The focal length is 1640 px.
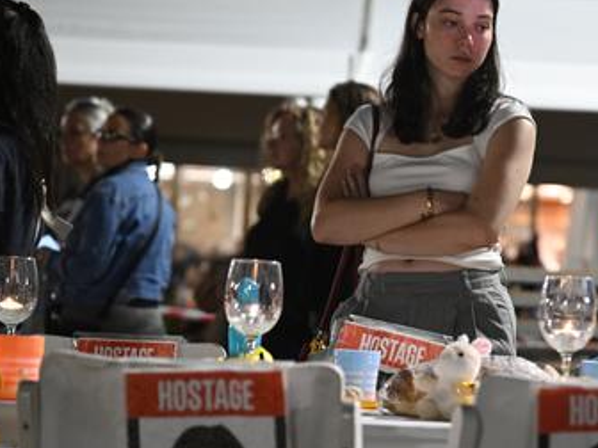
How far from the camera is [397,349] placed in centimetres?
289

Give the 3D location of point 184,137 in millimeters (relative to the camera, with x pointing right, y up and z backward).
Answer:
(-619, 466, -8897)

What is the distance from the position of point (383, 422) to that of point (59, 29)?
16.7ft

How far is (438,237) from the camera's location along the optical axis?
3.06 m

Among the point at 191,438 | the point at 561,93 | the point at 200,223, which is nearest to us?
the point at 191,438

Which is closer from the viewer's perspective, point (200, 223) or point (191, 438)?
point (191, 438)

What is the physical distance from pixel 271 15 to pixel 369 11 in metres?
0.45

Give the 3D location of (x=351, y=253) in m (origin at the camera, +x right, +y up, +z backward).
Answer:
(0.12, -0.07, -3.63)

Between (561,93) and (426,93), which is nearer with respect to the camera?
(426,93)

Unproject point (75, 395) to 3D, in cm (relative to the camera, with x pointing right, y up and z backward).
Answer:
(-32, -25, -236)

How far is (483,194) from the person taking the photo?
309 centimetres

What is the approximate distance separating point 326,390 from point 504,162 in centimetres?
96

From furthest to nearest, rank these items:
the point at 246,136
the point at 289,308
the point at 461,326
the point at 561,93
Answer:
the point at 246,136
the point at 561,93
the point at 289,308
the point at 461,326

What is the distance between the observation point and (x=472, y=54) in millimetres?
3154

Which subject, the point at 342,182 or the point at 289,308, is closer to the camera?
the point at 342,182

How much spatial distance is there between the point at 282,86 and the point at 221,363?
4.68 meters

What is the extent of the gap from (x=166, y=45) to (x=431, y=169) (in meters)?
4.14

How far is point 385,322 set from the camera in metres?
2.97

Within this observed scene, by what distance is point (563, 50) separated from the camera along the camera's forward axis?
7.23 meters

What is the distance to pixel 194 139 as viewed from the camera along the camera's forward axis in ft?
29.2

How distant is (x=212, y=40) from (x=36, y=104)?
3623 millimetres

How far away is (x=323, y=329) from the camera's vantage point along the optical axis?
11.6 feet

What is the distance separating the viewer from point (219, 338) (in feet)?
17.9
